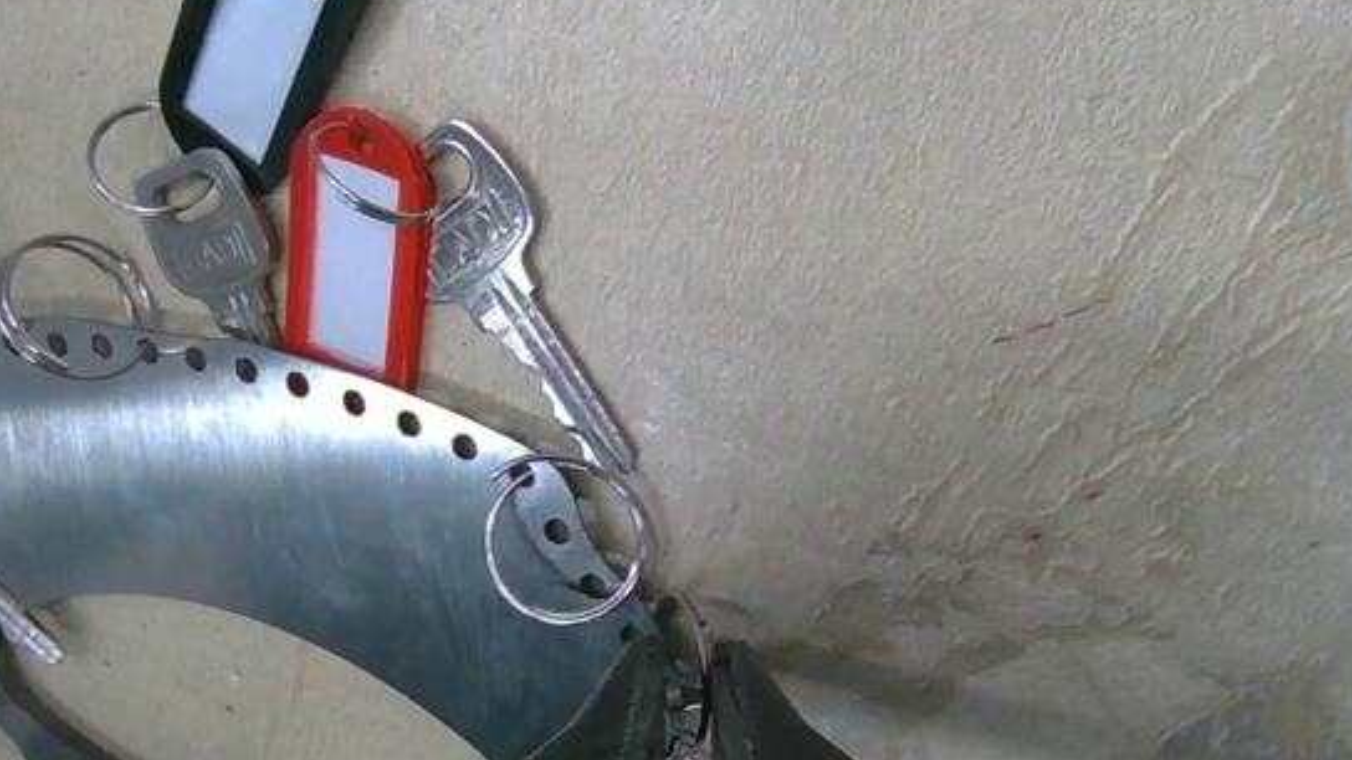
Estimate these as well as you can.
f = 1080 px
If I pad the canvas so the red key tag at (356, 247) ends up centred, which side needs the extra padding, left or right? left
Once the photo is flipped left to right, which side of the frame holds the small key at (212, 244), left or right? right
